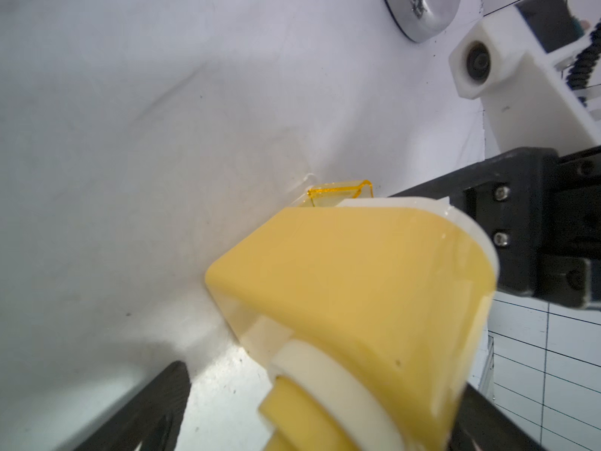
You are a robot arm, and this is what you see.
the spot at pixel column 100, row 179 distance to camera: 7 centimeters
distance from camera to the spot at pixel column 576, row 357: 48 centimeters
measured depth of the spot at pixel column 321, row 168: 14 centimeters
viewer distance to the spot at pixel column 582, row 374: 48 centimeters
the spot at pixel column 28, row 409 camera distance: 6 centimeters
